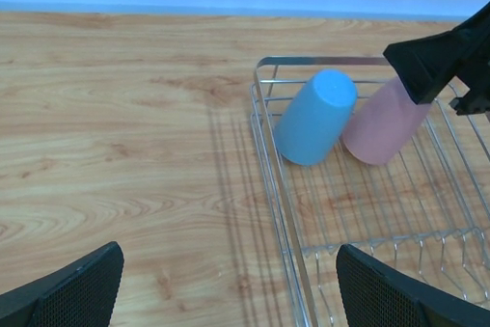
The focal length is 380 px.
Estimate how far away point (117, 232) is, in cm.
43.1
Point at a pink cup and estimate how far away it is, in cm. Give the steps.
Pixel: (387, 121)
Edge pixels: (365, 104), (405, 142)
Size in pixels = √((405 − 365)² + (142 − 104)²) = 55 px
True size ≈ 6.7 cm
Distance = focal length × true size / size in pixels = 380 × 6.7 / 55 = 46.3 cm
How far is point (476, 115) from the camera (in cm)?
61.9
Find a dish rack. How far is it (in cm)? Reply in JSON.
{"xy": [445, 212], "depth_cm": 52.8}
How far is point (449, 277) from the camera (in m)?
0.487
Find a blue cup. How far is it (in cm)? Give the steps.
Pixel: (313, 122)
Edge pixels: (288, 159), (345, 74)
Size in pixels = √((345 − 288)² + (159 − 74)²) = 102 px
True size ≈ 12.1 cm
Distance = focal length × true size / size in pixels = 380 × 12.1 / 102 = 45.1 cm
